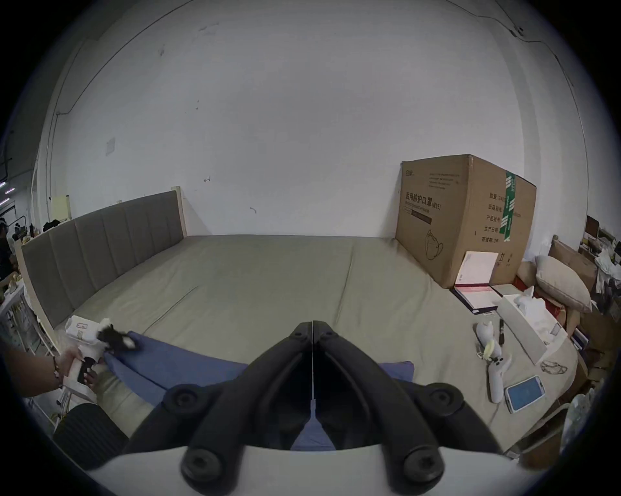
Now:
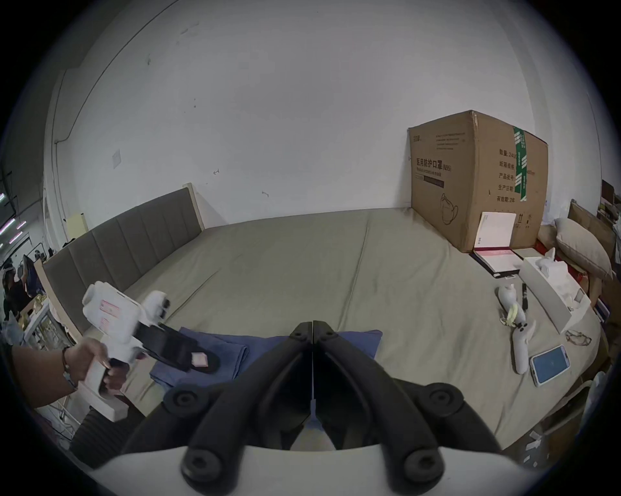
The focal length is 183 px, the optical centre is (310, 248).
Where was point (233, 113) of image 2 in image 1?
[233, 122]
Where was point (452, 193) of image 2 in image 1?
[439, 231]
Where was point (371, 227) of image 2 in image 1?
[356, 256]
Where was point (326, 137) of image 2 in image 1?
[321, 161]
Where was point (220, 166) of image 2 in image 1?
[212, 174]
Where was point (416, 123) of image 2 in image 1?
[410, 158]
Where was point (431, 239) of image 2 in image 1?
[414, 273]
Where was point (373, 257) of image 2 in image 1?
[358, 288]
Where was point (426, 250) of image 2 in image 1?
[408, 284]
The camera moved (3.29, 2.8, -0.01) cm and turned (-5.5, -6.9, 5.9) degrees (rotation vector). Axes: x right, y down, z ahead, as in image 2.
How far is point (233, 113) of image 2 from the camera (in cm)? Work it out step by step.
In image 1: (233, 122)
Lens distortion: too large to triangulate
Depth ≈ 89.7 cm
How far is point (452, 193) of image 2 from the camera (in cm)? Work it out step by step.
In image 1: (439, 231)
Lens distortion: too large to triangulate
Depth ≈ 54.7 cm
